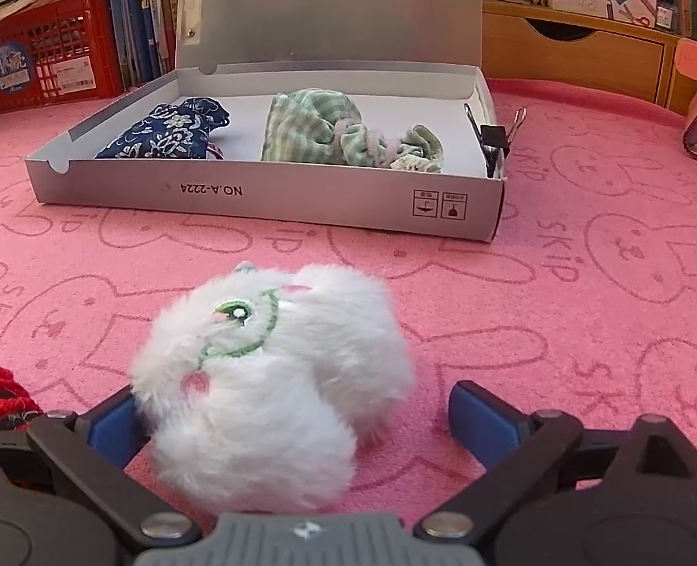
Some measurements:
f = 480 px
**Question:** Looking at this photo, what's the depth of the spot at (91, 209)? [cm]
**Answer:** 27.8

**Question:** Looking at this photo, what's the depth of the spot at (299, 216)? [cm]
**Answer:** 25.1

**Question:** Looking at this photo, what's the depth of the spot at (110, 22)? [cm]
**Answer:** 45.9

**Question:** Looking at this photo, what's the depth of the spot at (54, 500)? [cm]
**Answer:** 5.4

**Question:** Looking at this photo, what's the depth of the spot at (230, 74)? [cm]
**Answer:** 43.2

